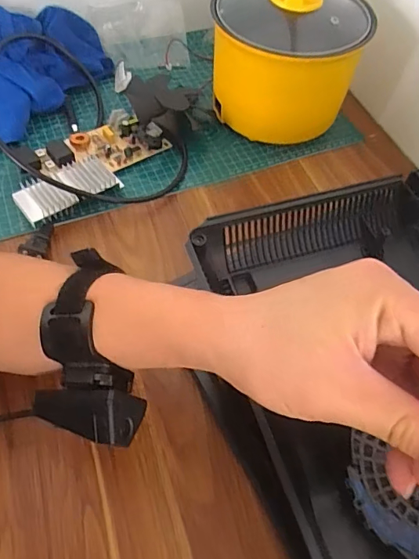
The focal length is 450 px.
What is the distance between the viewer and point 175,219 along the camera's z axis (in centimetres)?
49.0

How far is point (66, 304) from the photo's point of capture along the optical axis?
0.867 feet

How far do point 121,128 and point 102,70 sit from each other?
0.143m

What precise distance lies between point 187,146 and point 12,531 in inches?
16.10

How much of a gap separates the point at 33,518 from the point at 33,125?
406mm

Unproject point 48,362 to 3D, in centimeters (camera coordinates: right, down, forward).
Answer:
(-10.5, 5.4, 29.3)

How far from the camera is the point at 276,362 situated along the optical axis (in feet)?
0.645

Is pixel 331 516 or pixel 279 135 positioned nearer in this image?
pixel 331 516

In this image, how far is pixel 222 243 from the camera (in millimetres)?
388

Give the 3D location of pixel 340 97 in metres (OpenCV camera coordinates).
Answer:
(0.146, -0.203, 0.487)

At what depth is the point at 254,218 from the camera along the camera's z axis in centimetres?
38.2

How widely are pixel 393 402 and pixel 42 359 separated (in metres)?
0.213

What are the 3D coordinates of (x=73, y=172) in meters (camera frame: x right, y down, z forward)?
(-0.142, -0.112, 0.457)

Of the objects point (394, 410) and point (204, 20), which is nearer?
point (394, 410)

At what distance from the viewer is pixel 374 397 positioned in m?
0.183

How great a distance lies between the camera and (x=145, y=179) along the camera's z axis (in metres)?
0.491

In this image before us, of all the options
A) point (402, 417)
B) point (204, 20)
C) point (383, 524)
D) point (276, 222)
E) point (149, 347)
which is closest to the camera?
point (402, 417)

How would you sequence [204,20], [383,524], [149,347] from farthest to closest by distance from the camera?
[204,20] → [383,524] → [149,347]

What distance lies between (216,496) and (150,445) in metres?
0.060

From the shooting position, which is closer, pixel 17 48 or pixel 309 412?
pixel 309 412

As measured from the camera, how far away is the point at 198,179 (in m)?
0.497

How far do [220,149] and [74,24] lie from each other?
0.875 feet

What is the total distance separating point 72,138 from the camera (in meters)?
0.489
